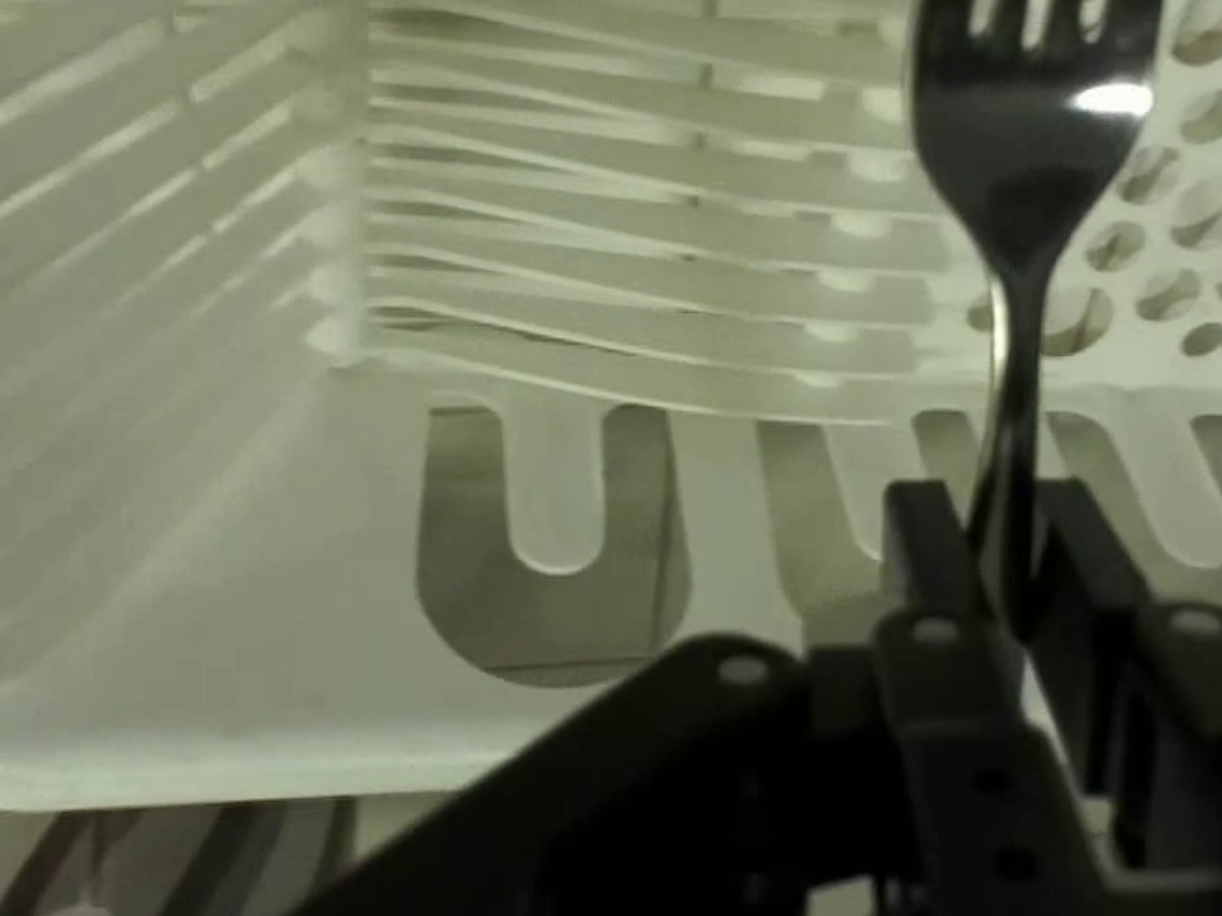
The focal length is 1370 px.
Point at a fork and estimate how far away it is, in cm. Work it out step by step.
Location: (1028, 109)
Opposite edges: (912, 141), (1114, 178)
Apparent span = sqrt((1114 - 912)**2 + (178 - 141)**2) = 205 px
Physical span ~ 2.2 cm
Depth = focal length * physical span / apparent span = 1370 * 2.2 / 205 = 14.7 cm
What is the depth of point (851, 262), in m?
0.317
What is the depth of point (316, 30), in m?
0.264
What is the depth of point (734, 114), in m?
0.301
